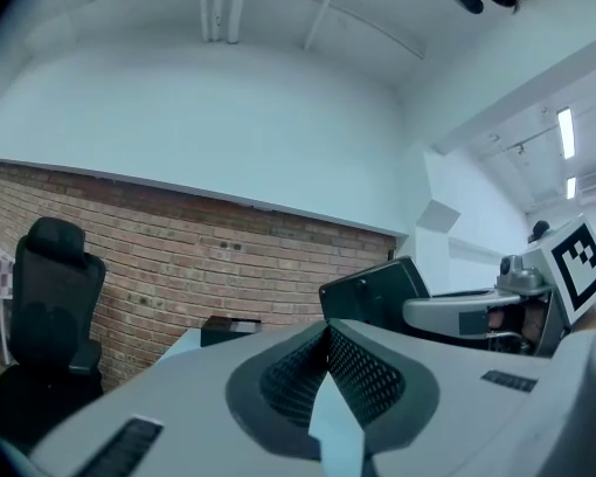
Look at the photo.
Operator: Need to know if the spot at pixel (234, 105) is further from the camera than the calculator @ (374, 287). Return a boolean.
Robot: true
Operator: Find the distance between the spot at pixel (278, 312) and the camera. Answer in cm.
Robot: The camera is 88.4 cm from the spot at pixel (278, 312).
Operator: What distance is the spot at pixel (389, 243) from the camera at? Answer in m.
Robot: Close to 1.137 m.
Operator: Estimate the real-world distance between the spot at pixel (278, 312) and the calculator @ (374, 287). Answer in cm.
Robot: Close to 81.0 cm.
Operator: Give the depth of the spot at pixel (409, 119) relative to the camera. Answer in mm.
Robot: I'd say 1212 mm.
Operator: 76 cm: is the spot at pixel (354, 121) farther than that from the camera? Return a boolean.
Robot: true
